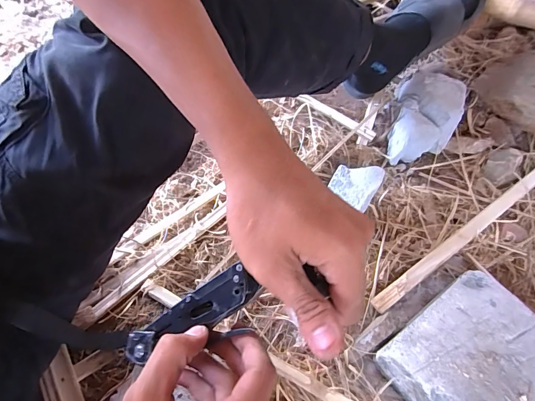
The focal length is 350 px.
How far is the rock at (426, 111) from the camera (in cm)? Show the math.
Endpoints: (419, 70), (419, 158)
Physical size ~ 17.3 cm
Apparent size = 158 - 70 = 88 px
Depth = focal length * physical size / apparent size = 350 * 17.3 / 88 = 68.8 cm
